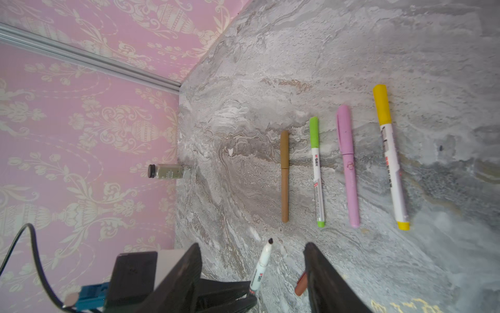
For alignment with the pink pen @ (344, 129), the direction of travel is right.
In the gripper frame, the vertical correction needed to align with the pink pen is 1.4 cm up.
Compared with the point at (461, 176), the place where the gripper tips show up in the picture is lower.
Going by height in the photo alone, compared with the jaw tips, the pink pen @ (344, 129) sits higher.
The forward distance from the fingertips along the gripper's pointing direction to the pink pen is 14.2 cm.
